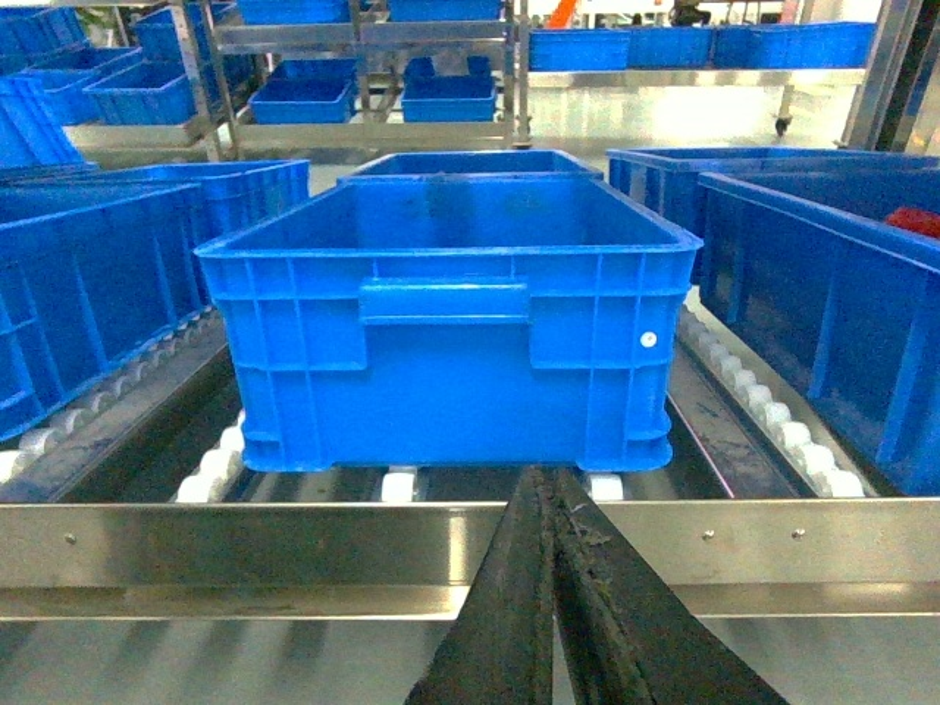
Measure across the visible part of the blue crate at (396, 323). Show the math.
True size ≈ 28.9 cm
Edge pixels: (226, 323), (674, 323)
Apparent size = 674 - 226 = 448 px
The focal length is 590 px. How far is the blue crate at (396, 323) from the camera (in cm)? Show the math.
Depth = focal length * true size / apparent size = 590 * 28.9 / 448 = 38.1 cm
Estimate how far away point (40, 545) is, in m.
0.373
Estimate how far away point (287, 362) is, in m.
0.390
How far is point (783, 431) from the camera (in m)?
0.476
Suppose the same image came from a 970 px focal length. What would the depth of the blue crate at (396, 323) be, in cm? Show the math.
Depth = focal length * true size / apparent size = 970 * 28.9 / 448 = 62.6 cm
